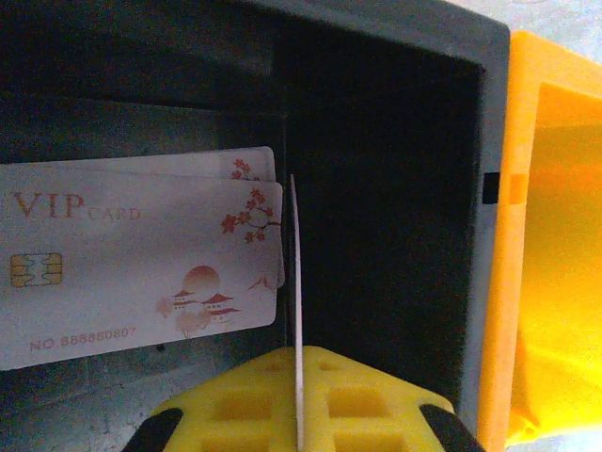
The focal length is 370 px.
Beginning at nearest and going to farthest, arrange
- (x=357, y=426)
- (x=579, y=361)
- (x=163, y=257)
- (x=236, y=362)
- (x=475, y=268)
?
(x=357, y=426) → (x=475, y=268) → (x=163, y=257) → (x=236, y=362) → (x=579, y=361)

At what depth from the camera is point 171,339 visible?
12.0 cm

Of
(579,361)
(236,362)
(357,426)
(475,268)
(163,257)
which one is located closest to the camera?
(357,426)

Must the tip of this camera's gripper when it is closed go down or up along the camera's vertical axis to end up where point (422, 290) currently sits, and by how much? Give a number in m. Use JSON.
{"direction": "up", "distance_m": 0.019}

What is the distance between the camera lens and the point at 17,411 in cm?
10.2

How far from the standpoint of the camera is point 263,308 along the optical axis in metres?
0.137

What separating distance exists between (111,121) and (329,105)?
6.4cm

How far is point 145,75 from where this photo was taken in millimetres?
81

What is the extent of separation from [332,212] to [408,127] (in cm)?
3.8

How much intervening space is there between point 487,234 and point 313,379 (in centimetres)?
5.0

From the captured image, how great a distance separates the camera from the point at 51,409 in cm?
10.6

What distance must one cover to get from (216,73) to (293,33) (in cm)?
2.8

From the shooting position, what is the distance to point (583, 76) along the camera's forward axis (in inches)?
3.82

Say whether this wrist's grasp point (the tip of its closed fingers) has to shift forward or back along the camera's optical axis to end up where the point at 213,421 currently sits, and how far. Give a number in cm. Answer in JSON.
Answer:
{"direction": "back", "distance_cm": 3.2}

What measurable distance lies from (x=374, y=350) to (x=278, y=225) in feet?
0.180

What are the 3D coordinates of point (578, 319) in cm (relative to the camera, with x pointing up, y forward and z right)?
(-4.3, 16.9, 13.1)

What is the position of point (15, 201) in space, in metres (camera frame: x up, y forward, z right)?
(0.007, 0.093, -0.072)

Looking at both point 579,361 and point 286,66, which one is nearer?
point 286,66

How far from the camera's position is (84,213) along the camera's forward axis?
0.335ft

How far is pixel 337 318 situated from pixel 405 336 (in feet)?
0.095

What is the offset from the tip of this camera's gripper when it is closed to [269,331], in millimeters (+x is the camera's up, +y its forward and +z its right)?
(-5, 50, -11)

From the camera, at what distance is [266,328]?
0.465 ft

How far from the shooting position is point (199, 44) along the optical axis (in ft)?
0.205

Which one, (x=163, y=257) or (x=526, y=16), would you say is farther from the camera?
(x=526, y=16)

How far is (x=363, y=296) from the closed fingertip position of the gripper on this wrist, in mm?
30

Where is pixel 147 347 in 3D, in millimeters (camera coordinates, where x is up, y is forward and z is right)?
(-39, 119, -48)

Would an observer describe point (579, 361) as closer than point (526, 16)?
Yes
